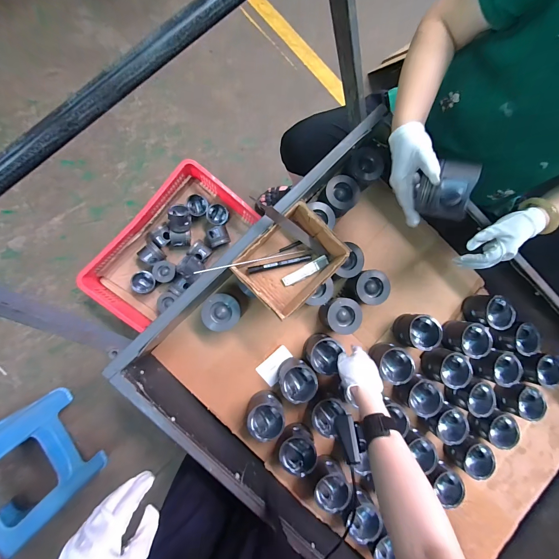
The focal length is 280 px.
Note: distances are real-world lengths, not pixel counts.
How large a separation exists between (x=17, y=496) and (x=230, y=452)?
1.036m

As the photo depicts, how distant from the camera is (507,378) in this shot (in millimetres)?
710

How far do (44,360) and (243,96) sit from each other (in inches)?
52.64

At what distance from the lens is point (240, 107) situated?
120.9cm

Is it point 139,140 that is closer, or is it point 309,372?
point 309,372

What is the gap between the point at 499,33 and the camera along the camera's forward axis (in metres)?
0.453

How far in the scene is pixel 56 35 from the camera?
1.139m

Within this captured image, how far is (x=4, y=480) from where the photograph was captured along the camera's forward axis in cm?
105.4

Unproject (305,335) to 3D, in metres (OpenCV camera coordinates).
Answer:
(0.067, 0.139, 0.702)

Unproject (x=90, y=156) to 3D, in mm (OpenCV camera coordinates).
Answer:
(-775, -509, 1159)

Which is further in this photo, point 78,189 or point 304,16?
point 304,16

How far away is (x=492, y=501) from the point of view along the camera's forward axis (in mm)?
739

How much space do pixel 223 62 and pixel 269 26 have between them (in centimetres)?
25.2

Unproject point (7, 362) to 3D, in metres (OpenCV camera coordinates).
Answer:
(-1.025, 0.315, 1.089)

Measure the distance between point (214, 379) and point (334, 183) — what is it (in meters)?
0.553

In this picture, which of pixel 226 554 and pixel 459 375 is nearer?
pixel 226 554

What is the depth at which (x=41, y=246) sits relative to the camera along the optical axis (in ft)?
3.732

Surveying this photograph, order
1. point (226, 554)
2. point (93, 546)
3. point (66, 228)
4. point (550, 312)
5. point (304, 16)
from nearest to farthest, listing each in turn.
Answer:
point (93, 546)
point (226, 554)
point (550, 312)
point (66, 228)
point (304, 16)

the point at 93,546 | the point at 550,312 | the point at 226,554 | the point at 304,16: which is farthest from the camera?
the point at 304,16

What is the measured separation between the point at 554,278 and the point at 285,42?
1.424 meters

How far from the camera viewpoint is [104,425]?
1.129 metres

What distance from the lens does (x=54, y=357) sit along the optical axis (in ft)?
3.660

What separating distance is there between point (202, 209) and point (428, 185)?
35.62 inches
